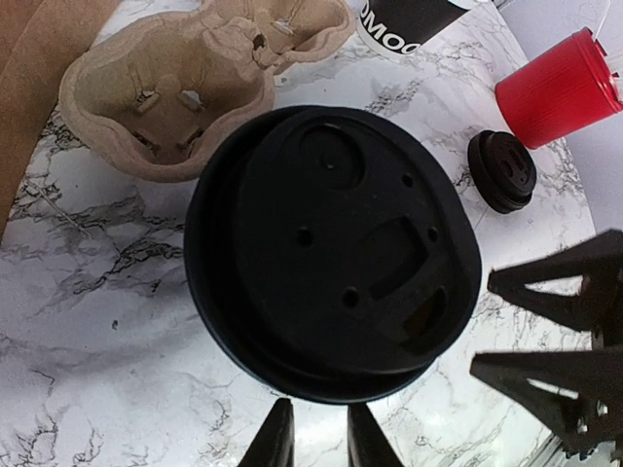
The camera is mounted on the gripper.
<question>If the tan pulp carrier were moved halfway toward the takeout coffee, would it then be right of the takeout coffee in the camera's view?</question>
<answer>No.</answer>
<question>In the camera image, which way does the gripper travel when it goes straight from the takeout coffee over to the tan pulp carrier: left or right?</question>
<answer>Left.</answer>
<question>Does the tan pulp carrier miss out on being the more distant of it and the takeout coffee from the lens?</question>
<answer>No.</answer>
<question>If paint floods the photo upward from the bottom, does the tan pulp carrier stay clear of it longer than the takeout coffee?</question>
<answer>Yes.</answer>
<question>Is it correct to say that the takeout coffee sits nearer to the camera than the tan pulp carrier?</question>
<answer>Yes.</answer>
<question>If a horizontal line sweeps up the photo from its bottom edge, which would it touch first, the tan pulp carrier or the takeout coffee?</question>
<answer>The takeout coffee.</answer>
